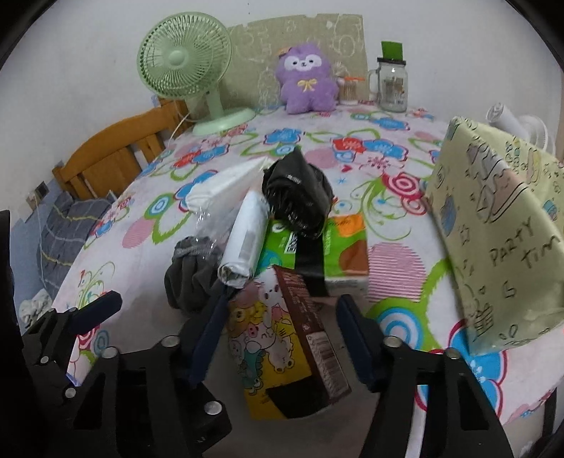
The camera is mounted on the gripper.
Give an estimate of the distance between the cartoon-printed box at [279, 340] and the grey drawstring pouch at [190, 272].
0.085 m
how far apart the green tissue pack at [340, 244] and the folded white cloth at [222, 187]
0.120 m
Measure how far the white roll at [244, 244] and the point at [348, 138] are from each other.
0.290 m
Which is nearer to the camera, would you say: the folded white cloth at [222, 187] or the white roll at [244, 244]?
The white roll
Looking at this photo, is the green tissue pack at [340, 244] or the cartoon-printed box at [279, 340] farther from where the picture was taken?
The green tissue pack
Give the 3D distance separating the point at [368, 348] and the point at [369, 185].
0.195 m
